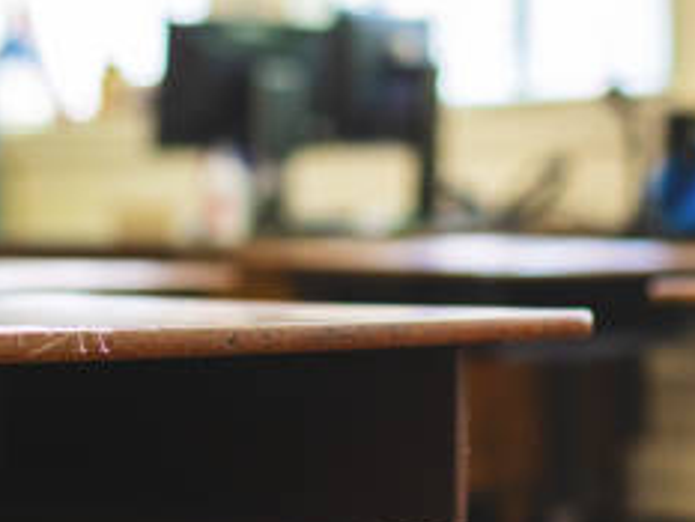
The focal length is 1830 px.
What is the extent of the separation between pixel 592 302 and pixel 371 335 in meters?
1.88

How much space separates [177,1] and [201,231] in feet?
5.07

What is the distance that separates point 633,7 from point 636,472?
1.19 metres

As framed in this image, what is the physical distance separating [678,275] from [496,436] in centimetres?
110

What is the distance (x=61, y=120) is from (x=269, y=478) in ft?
14.8

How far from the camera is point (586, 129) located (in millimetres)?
4617

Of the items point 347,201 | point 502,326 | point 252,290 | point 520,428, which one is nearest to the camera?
point 502,326

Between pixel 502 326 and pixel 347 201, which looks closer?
pixel 502 326

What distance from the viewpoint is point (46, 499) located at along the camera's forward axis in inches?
52.1

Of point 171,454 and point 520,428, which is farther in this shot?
point 520,428

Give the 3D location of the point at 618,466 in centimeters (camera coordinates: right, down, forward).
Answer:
(63, 48, 438)

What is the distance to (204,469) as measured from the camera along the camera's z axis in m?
1.34

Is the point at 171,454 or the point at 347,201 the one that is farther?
the point at 347,201

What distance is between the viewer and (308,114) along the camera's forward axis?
167 inches

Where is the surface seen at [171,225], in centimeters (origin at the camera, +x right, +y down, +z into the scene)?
(-42, -9, 440)

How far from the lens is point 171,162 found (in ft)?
17.8

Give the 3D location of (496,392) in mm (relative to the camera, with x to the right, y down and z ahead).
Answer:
(311, 276, 3913)

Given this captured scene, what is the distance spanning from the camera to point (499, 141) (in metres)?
4.77

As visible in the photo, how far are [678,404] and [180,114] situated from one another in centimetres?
138

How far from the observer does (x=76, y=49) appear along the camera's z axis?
5.93 meters

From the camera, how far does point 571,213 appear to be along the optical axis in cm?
463

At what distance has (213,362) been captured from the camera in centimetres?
133

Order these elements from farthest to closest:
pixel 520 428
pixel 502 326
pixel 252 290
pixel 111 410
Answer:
1. pixel 520 428
2. pixel 252 290
3. pixel 111 410
4. pixel 502 326
